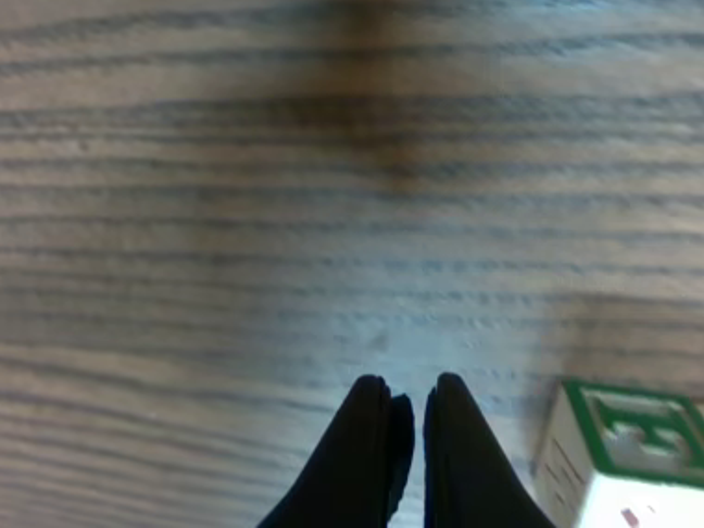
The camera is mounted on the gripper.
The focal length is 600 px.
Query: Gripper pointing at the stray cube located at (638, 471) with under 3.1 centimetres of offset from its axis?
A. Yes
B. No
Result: B. No
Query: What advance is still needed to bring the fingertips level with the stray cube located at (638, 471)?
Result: 0.7 centimetres
